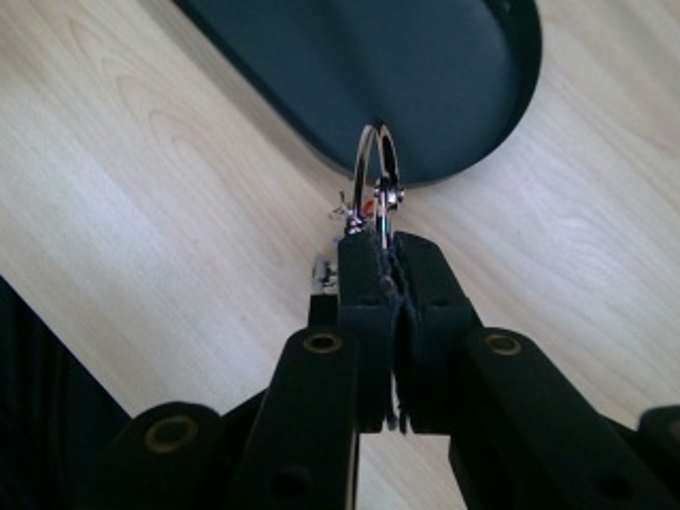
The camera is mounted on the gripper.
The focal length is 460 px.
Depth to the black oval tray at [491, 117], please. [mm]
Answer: 284
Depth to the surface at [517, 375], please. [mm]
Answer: 66
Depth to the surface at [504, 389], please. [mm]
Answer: 62
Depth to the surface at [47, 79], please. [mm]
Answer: 289
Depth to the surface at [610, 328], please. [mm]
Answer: 287
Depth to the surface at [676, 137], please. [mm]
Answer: 285
